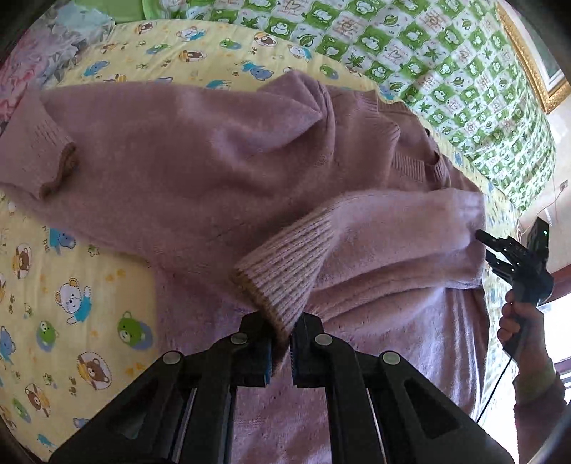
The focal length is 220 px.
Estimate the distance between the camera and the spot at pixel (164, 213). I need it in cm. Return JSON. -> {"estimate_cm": 13.4}
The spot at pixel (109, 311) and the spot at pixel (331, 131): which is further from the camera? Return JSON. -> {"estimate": "spot at pixel (331, 131)"}
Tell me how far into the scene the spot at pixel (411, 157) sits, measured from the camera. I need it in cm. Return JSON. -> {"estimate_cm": 23.1}
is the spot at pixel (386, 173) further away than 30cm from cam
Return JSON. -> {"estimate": false}
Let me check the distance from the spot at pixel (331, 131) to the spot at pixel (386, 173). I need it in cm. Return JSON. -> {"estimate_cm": 7.0}
